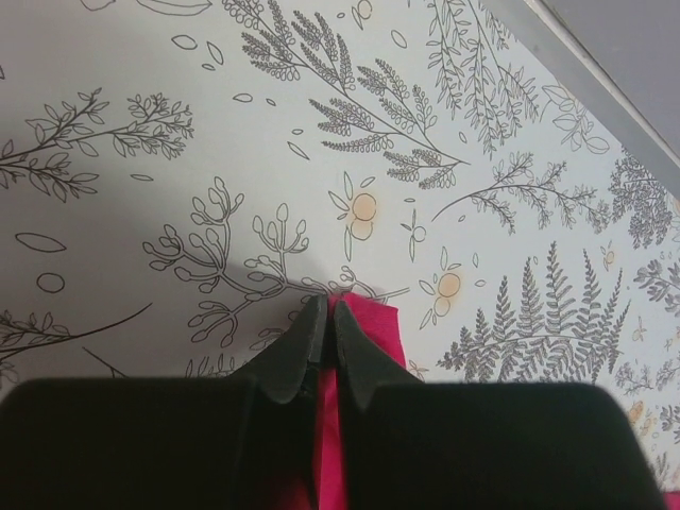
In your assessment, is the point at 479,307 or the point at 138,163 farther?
the point at 479,307

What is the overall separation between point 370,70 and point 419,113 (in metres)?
0.026

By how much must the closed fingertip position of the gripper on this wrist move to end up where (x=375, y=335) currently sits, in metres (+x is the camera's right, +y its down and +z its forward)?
(0.018, 0.011, 0.009)

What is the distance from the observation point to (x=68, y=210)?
112 mm

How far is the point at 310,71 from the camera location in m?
0.136

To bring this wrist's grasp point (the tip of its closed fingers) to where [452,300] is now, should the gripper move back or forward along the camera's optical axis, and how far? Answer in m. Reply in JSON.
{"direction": "forward", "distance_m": 0.037}

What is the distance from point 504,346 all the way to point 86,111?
0.201 meters

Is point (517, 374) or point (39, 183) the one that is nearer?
point (39, 183)

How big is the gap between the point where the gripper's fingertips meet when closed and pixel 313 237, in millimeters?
26

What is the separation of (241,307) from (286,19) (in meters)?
0.093

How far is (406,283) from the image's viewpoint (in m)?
0.172

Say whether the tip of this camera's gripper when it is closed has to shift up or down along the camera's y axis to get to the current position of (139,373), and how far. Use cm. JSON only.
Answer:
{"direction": "down", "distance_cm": 1.8}

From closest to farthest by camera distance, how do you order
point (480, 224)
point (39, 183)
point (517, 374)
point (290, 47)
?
point (39, 183) < point (290, 47) < point (480, 224) < point (517, 374)

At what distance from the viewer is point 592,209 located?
8.79 inches

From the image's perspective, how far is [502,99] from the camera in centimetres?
17.7

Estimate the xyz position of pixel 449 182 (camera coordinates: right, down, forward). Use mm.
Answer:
(49, -32, 173)

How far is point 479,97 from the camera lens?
171 millimetres

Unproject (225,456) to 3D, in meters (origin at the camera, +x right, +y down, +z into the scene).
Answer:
(-0.008, 0.014, 0.029)

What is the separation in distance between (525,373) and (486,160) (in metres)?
0.120

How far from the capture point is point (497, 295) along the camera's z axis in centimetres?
20.0

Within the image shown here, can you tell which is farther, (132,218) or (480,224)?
(480,224)

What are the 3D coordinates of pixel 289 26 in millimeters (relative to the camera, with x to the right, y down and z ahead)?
(-13, -73, 130)

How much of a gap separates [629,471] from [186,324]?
12.5 centimetres

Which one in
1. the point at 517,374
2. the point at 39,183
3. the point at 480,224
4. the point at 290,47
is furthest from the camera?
the point at 517,374

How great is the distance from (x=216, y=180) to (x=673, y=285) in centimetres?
31.5

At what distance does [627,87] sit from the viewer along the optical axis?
21.5cm

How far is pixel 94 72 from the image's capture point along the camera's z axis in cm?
10.9
